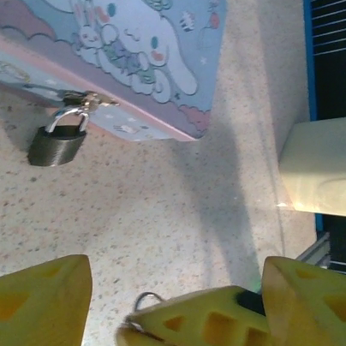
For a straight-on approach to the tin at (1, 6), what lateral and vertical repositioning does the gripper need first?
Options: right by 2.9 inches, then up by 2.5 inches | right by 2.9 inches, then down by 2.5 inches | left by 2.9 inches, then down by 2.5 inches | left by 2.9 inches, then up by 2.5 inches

left by 2.9 inches, then up by 2.5 inches

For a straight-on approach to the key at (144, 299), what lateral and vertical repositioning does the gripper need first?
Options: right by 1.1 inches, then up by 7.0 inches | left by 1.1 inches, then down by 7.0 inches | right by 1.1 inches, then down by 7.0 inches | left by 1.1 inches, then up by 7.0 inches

left by 1.1 inches, then down by 7.0 inches

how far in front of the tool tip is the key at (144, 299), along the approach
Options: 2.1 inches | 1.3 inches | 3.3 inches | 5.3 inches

5.3 inches

